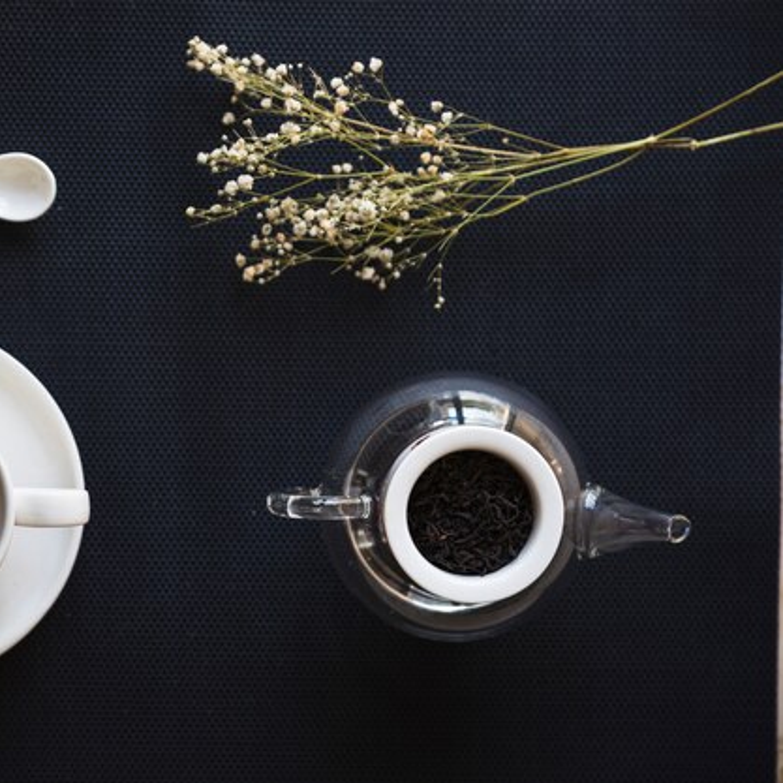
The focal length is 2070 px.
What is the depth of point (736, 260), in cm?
87.3
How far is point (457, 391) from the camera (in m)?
0.82
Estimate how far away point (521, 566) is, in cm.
77.8
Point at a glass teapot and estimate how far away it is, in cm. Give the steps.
Location: (408, 455)
Endpoints: (269, 496), (686, 519)
Apparent span = sqrt((686 - 269)^2 + (519 - 496)^2) = 418 px
Physical span ≈ 16.2 cm
Distance from the camera = focal length * physical span / apparent span = 2070 * 16.2 / 418 = 80.2 cm
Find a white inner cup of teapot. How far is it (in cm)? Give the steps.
Location: (537, 498)
Endpoints: (391, 468), (552, 554)
Apparent span = sqrt((552 - 391)^2 + (554 - 468)^2) = 183 px
Physical span ≈ 6.9 cm
Distance from the camera = focal length * physical span / apparent span = 2070 * 6.9 / 183 = 78.0 cm
